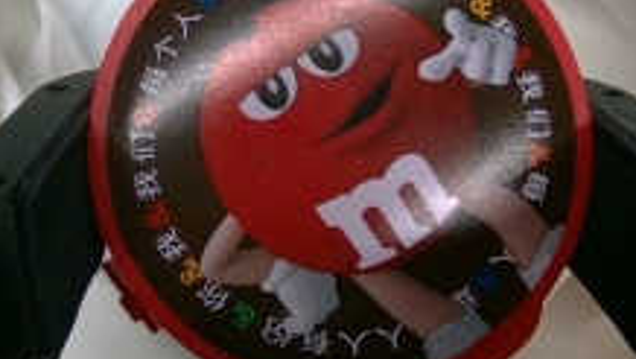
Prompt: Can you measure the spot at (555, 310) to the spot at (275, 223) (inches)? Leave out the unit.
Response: 5.2

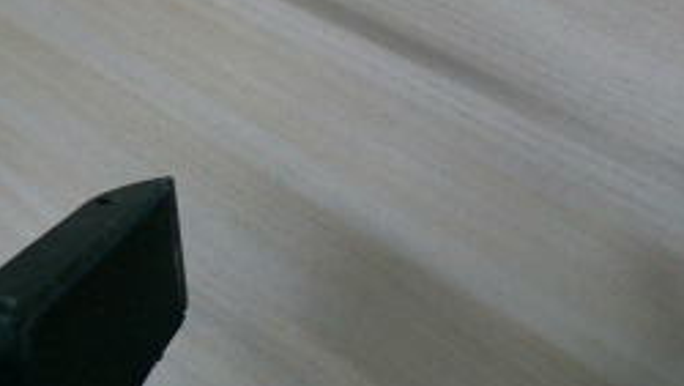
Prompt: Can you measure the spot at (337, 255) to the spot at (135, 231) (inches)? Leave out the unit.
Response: 2.1

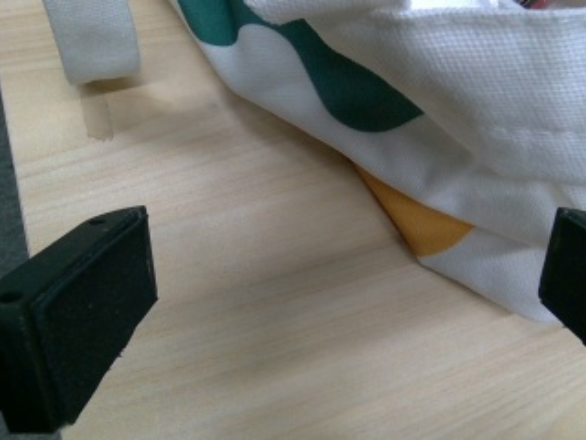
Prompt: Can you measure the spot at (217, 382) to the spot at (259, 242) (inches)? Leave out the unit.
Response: 2.0

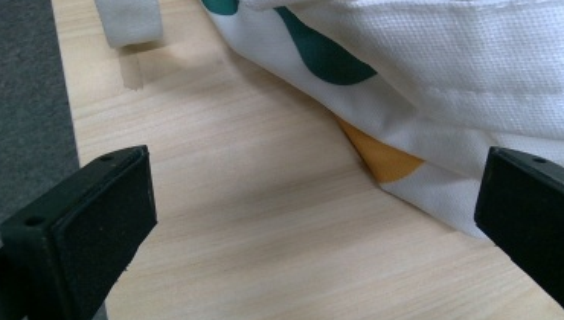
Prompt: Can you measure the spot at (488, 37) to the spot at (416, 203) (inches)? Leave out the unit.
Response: 3.7

